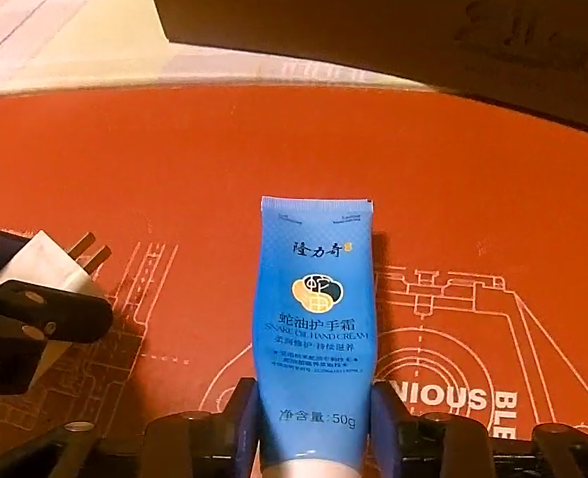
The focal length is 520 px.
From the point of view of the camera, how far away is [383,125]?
11.02 inches

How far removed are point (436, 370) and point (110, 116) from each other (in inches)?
9.91

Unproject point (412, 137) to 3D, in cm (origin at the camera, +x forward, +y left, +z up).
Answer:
(27.2, -6.2, 5.4)

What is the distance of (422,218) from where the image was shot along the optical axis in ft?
0.78

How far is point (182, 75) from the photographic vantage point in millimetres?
334

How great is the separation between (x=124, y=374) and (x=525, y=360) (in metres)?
0.16

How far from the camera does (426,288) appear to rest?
8.40 inches

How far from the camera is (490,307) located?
204mm

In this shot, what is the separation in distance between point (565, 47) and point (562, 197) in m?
0.08

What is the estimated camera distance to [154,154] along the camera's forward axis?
11.45 inches

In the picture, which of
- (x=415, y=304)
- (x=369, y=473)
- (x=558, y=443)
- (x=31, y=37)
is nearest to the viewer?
(x=558, y=443)

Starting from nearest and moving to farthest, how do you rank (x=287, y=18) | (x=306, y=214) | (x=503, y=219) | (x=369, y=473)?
(x=369, y=473) → (x=306, y=214) → (x=503, y=219) → (x=287, y=18)

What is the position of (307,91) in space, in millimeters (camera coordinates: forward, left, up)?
(307, -8, 88)

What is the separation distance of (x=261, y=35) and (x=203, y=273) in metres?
0.17

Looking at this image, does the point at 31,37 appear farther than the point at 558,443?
Yes

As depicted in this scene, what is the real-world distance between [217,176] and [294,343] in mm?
144

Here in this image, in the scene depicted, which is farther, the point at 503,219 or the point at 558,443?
the point at 503,219

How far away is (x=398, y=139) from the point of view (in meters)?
0.27

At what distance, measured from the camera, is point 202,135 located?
295 mm

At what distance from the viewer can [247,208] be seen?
25.5cm

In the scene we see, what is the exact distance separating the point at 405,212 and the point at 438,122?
69 millimetres

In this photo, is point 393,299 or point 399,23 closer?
point 393,299

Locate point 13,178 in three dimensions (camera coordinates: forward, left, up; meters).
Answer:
(0.299, 0.176, 0.040)
